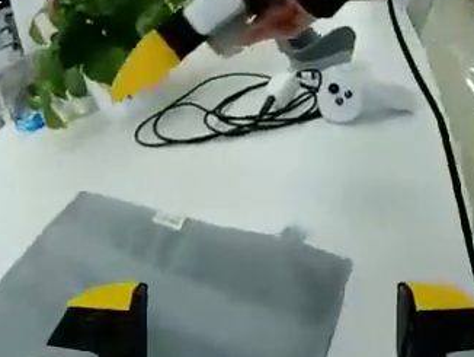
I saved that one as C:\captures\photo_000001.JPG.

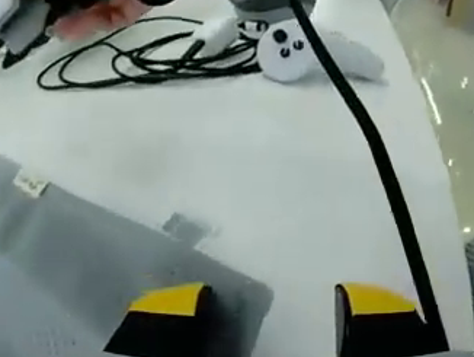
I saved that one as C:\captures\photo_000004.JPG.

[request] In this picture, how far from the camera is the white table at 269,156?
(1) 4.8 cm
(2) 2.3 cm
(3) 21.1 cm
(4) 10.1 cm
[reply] (3) 21.1 cm
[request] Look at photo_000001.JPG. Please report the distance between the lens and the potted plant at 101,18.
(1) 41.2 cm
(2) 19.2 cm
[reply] (1) 41.2 cm
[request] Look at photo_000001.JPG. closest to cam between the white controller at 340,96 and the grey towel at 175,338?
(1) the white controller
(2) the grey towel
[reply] (2) the grey towel
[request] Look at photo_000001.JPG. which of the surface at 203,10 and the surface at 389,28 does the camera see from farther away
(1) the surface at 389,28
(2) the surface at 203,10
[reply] (1) the surface at 389,28
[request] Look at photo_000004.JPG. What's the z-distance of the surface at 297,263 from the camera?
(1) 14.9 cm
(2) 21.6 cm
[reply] (1) 14.9 cm
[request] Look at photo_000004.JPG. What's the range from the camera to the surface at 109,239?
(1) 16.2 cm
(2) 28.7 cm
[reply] (1) 16.2 cm
